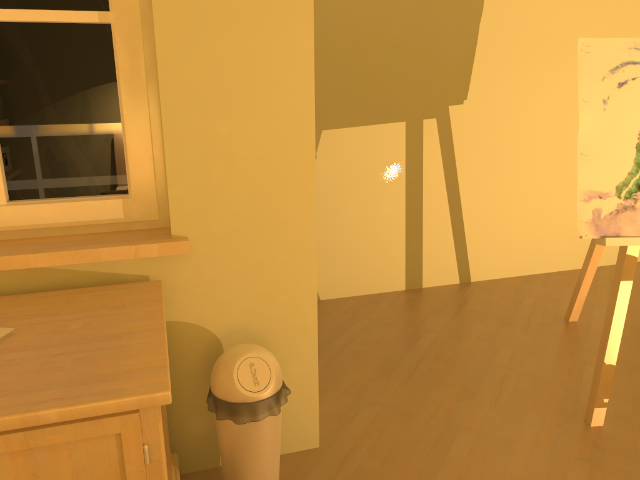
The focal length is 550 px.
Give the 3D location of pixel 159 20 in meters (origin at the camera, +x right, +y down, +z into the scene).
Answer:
(-0.44, -0.61, 1.53)

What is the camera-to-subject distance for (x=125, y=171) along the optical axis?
175 centimetres

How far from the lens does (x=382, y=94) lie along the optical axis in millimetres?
3234

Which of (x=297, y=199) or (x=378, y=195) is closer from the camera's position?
(x=297, y=199)

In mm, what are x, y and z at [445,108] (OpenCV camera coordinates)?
(766, -800, 3372)

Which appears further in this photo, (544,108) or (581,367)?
(544,108)

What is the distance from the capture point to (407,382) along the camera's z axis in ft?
8.15

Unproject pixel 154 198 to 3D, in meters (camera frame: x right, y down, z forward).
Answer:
(-0.53, -0.13, 1.77)

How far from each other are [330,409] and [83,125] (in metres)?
1.42

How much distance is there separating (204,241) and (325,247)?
5.56 feet

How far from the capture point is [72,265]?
1630 millimetres

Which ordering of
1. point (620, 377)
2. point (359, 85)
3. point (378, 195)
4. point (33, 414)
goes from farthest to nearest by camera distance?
point (378, 195) → point (359, 85) → point (620, 377) → point (33, 414)

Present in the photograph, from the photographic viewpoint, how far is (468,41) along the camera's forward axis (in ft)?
10.8

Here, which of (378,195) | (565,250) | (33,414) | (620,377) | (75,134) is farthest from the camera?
(565,250)

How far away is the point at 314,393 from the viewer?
6.49ft

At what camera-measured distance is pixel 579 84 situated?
6.53 feet

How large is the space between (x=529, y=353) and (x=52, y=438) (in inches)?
90.6

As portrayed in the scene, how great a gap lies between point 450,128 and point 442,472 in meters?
2.15

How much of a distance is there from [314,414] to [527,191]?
94.5 inches

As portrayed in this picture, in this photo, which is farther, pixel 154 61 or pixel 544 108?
pixel 544 108

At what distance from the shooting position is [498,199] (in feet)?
12.0

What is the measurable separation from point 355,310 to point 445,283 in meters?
0.75

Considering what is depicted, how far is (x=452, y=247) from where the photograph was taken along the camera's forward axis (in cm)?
363
